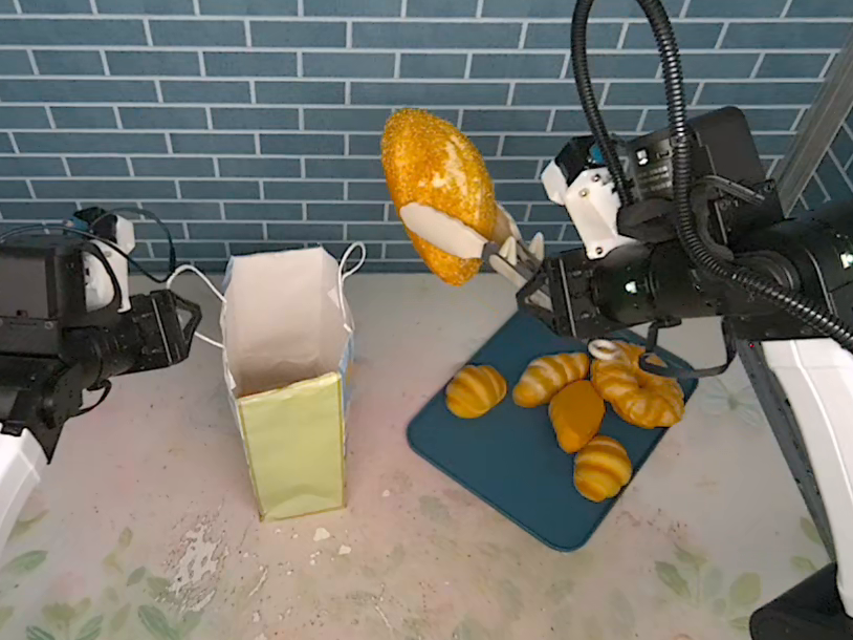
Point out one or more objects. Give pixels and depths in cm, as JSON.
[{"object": "round ridged bun", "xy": [475, 392], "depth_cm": 104.7}]
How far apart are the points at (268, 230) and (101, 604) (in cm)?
60.4
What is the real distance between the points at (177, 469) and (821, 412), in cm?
77.3
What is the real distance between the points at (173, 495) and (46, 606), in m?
0.195
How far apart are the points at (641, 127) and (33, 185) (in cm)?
88.9
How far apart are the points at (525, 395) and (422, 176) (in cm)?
45.0
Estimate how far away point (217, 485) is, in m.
1.005
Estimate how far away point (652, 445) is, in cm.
102.9
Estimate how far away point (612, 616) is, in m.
0.896
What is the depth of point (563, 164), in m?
0.594
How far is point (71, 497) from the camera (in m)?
0.994
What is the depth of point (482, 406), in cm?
106.1
